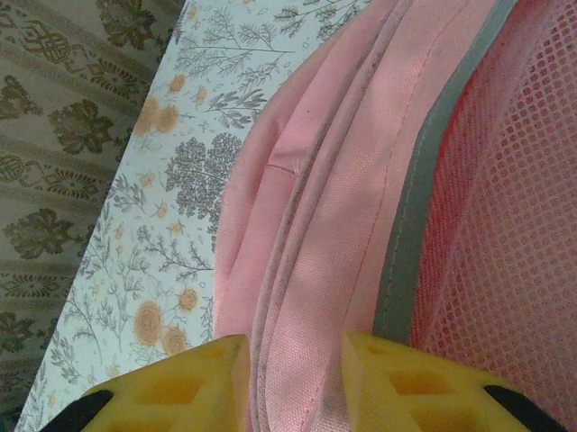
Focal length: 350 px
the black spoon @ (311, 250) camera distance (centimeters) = black spoon not visible
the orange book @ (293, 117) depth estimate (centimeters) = orange book not found
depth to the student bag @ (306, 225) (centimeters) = 12.5
